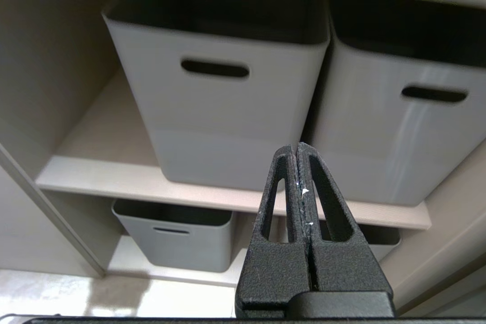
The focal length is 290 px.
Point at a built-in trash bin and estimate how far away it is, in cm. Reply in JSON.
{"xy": [181, 234], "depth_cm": 64.4}
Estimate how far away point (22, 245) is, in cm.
66.9
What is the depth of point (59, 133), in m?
0.552
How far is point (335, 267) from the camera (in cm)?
7.6
